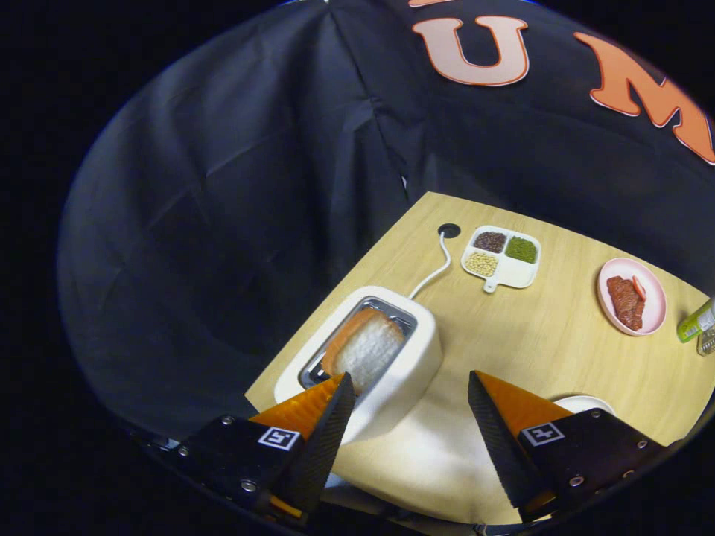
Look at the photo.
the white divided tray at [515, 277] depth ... 39.3cm
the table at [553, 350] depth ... 28.5cm
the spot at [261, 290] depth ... 77.3cm
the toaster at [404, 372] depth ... 21.6cm
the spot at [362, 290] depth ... 30.4cm
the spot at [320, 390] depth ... 12.4cm
